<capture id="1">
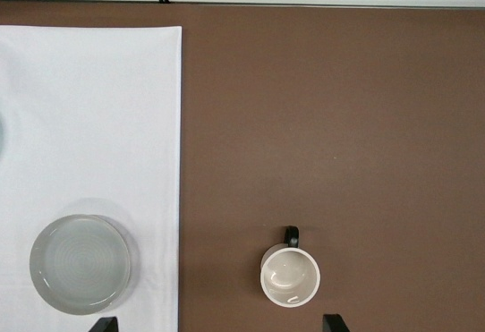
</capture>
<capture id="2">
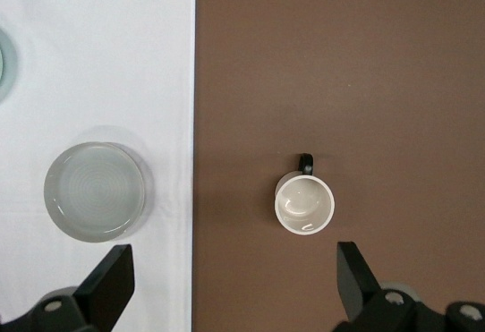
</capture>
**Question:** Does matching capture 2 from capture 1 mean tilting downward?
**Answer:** yes

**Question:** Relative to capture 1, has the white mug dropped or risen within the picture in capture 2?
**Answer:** risen

